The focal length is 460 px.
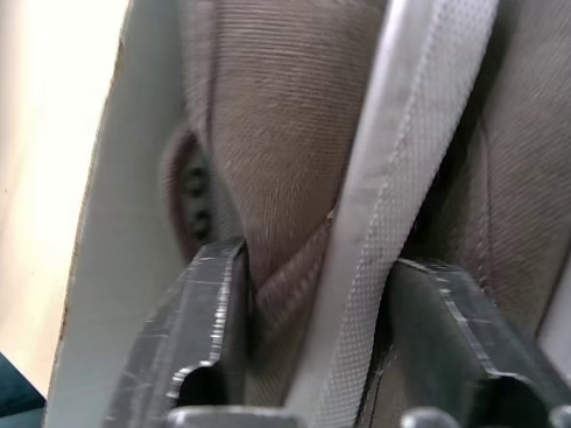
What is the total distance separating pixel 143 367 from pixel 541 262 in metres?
0.070

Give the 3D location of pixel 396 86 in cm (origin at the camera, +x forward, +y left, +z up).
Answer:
(8.1, -1.9, 2.2)

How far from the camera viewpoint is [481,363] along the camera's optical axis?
62 mm

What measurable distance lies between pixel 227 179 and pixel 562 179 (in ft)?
0.198

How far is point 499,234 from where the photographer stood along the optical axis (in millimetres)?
85

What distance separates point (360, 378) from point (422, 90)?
0.187ft

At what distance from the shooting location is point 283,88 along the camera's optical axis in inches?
3.26

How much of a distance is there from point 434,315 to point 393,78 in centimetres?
4.1

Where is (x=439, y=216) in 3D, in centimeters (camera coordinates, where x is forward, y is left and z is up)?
(9.2, -3.1, 0.0)

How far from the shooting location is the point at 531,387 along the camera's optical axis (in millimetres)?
59

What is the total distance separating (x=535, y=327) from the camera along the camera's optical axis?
81 mm

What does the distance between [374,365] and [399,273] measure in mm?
22

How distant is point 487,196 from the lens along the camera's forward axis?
3.38 inches

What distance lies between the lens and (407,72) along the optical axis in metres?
0.080

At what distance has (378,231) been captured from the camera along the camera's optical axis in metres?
0.085

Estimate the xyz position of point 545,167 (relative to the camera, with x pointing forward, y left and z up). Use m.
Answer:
(0.082, -0.046, 0.008)

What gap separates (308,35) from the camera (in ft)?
0.266

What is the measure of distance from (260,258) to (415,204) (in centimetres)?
3.1
